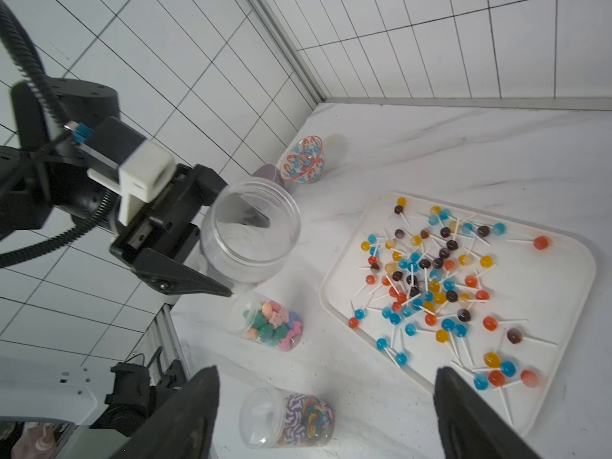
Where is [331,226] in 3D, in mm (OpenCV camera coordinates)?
(52, -7, 543)

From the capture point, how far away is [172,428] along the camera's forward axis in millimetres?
70

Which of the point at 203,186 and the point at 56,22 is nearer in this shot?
the point at 203,186

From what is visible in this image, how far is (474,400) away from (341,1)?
0.640 metres

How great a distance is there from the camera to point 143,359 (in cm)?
72.3

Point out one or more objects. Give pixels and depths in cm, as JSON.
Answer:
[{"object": "white tray", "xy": [571, 287], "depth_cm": 27.1}]

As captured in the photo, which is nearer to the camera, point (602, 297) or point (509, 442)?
point (509, 442)

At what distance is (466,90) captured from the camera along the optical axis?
48.0 centimetres

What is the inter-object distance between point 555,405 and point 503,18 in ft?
1.455

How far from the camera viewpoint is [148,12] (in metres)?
0.586

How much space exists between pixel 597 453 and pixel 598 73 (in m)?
0.407

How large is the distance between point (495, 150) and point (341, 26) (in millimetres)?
397

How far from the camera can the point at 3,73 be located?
0.508 m

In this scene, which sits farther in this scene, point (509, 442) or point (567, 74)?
point (567, 74)

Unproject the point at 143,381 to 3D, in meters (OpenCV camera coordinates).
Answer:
(-0.271, 0.239, 0.485)

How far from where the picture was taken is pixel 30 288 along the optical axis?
62.2cm

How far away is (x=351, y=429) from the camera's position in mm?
350

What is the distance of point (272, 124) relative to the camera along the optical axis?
0.810 m
